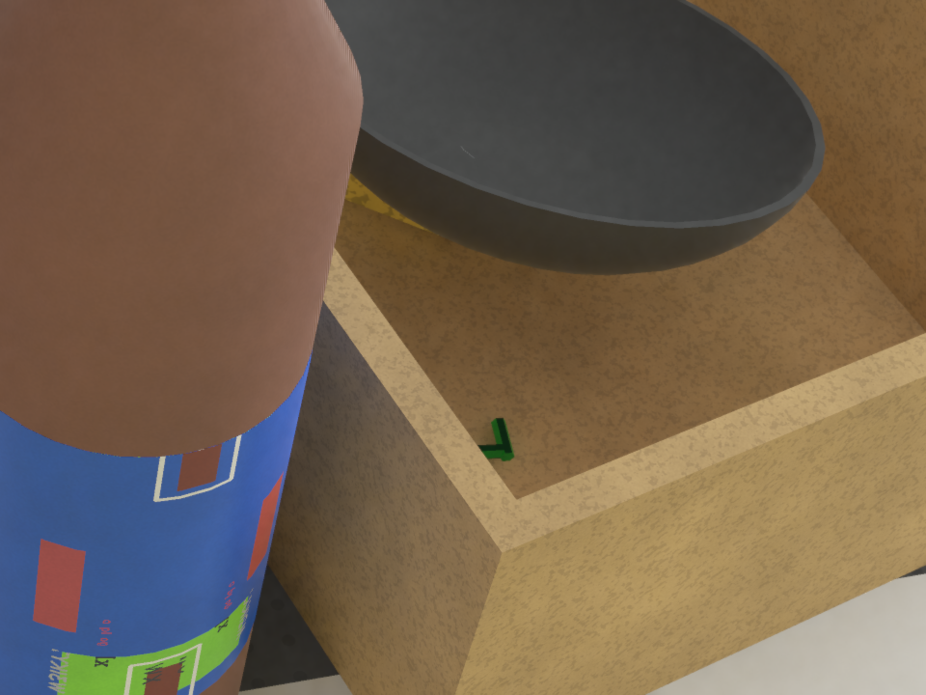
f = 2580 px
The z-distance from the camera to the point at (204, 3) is 20.2 inches.
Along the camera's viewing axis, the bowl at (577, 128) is 33.2 inches out.
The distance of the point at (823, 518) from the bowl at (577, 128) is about 6.9 inches.
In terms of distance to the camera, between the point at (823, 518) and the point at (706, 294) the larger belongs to the point at (706, 294).
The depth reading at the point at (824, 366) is 33.6 inches.
